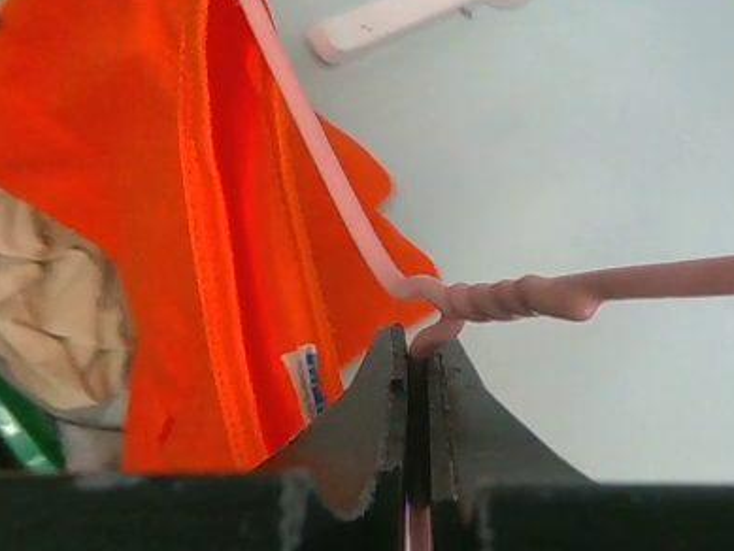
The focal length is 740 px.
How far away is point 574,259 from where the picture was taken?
0.583 metres

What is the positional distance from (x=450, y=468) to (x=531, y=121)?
0.552 meters

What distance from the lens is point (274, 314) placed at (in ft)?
0.612

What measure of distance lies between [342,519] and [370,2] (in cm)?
56.4

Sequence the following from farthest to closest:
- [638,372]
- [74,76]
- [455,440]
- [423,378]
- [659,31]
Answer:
[659,31], [638,372], [74,76], [423,378], [455,440]

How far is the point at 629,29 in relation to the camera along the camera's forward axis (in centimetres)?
63.2

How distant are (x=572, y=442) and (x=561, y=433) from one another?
0.012 metres

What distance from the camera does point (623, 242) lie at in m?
0.595

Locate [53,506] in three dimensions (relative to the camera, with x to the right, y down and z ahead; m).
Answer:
(-0.014, 0.011, 0.036)

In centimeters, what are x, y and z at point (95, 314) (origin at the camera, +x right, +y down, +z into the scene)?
(-16.2, 2.3, 45.7)

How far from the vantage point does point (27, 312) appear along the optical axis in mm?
450

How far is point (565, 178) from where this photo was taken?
1.948 ft

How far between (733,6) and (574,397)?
40.8cm

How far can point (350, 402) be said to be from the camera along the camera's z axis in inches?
3.99

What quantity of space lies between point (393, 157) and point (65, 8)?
329 millimetres

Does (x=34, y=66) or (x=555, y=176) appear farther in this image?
(x=555, y=176)

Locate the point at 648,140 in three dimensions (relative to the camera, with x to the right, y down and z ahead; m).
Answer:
(0.243, -0.117, 0.617)

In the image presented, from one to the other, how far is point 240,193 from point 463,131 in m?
0.417

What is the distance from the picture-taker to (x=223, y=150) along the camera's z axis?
19.0 cm

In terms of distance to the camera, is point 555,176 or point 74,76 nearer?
point 74,76

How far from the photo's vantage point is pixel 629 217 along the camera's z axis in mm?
600

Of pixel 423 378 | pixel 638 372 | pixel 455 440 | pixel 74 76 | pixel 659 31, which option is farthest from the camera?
pixel 659 31
